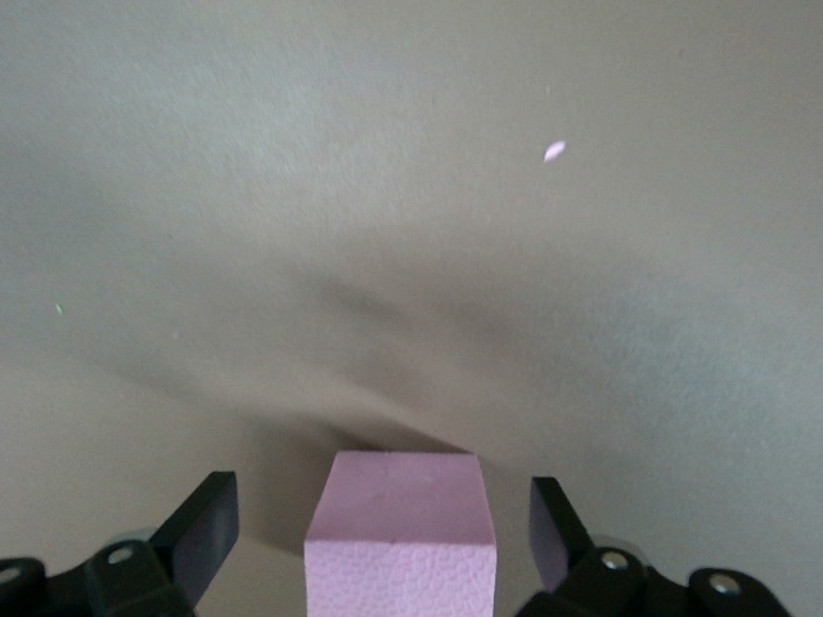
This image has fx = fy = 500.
(1) Compute the distance between the fingertips and the pink block at (x=401, y=545). In mm, please.
Solution: 15mm
